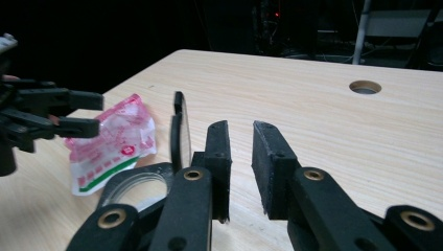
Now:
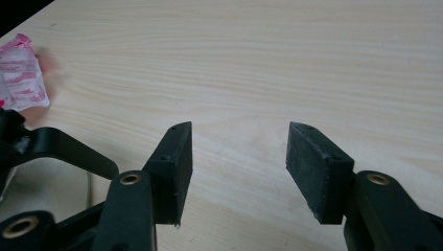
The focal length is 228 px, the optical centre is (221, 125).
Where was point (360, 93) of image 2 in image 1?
[406, 191]
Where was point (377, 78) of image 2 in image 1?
[420, 182]
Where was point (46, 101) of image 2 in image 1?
[153, 150]
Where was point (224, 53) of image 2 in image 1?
[293, 138]
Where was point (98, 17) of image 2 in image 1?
[188, 87]
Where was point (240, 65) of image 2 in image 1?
[307, 150]
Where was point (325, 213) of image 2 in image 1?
on the gripper
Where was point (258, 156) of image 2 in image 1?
hidden
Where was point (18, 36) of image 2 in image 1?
[133, 95]
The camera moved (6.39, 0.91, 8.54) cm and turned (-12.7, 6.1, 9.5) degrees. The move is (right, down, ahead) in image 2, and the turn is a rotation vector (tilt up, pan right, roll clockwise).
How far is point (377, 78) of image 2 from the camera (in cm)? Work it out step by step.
Same point in image 1: (420, 182)
Lens distortion: small
With the camera's turn undone = (420, 182) rotated by (12.7, -6.1, -9.5) degrees = (380, 100)
Shift in y = 100 - 78 = 22 px
Pixels from centre = 100 - 125 = -25 px
Depth = (focal length * move down - pixels from centre * move ahead) / shift = (228 * 0.91 - (-25) * 8.54) / 22 = (207.48 - (-213.5)) / 22 = 420.98 / 22 = 19.1 cm
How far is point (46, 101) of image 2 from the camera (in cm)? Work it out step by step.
Same point in image 1: (153, 150)
Lens distortion: small
With the camera's turn undone = (153, 150) rotated by (12.7, -6.1, -9.5) degrees = (127, 113)
Shift in x = 127 - 46 = 81 px
Pixels from centre = 127 - 221 = -94 px
Depth = (focal length * move right - pixels from centre * move ahead) / shift = (228 * 6.39 - (-94) * 8.54) / 81 = (1456.92 - (-802.76)) / 81 = 2259.68 / 81 = 27.9 cm
